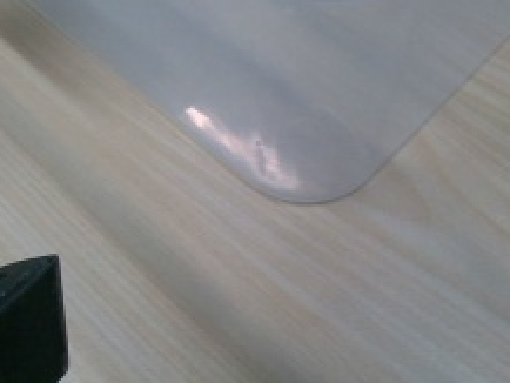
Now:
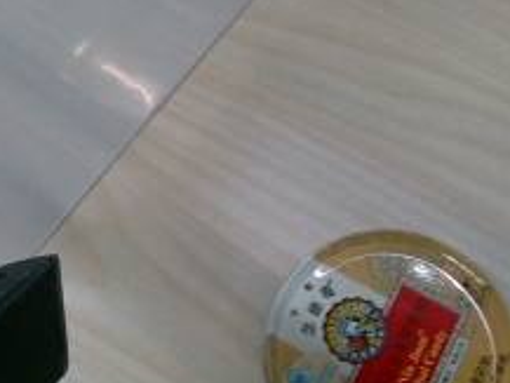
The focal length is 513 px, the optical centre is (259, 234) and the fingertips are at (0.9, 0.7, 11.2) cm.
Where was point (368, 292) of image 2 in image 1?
out of view
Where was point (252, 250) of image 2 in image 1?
out of view
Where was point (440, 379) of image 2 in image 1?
out of view
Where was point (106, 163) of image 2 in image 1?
[423, 117]
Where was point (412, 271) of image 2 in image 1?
out of view
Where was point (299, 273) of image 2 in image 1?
out of view
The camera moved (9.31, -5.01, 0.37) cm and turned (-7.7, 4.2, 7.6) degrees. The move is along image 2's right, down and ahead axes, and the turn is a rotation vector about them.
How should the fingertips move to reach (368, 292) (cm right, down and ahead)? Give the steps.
Match in image 1: out of view, so can't triangulate
Depth ≈ 14.4 cm
Right of the camera = (x - centre x) * depth / focal length = (368 - 259) * 14.4 / 513 = 3.1 cm
Down from the camera = (y - centre y) * depth / focal length = (292 - 234) * 14.4 / 513 = 1.6 cm
From the fingertips = (right, down, depth) - fingertips = (3.1, 1.6, 14.4) - (0.9, 0.7, 11.2) = (2.2, 0.9, 3.2) cm
Between the fingers? no
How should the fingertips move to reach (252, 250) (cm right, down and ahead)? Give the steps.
Match in image 1: out of view, so can't triangulate
Depth ≈ 17.2 cm
Right of the camera = (x - centre x) * depth / focal length = (252 - 259) * 17.2 / 513 = -0.2 cm
Down from the camera = (y - centre y) * depth / focal length = (250 - 234) * 17.2 / 513 = 0.5 cm
From the fingertips = (right, down, depth) - fingertips = (-0.2, 0.5, 17.2) - (0.9, 0.7, 11.2) = (-1.1, -0.2, 6.0) cm
Between the fingers? no
